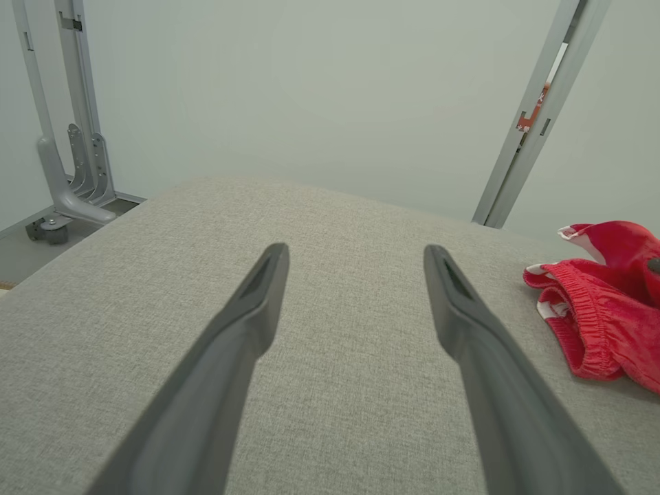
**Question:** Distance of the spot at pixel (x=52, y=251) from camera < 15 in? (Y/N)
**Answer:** N

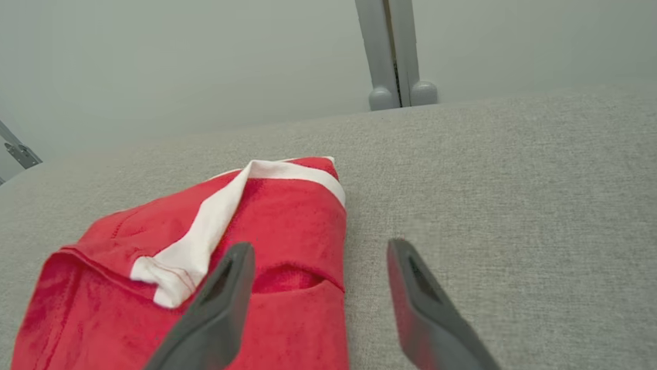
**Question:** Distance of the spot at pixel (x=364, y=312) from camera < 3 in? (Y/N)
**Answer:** N

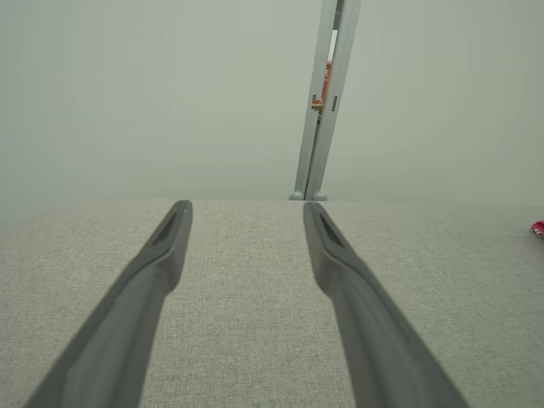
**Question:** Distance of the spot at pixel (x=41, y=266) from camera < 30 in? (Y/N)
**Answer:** Y

